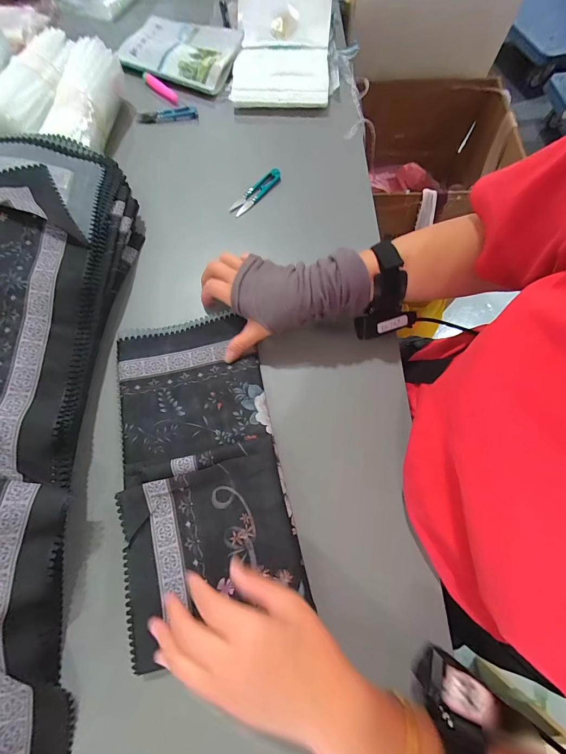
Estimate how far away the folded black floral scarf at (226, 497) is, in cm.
36.5
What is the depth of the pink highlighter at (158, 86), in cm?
55.6
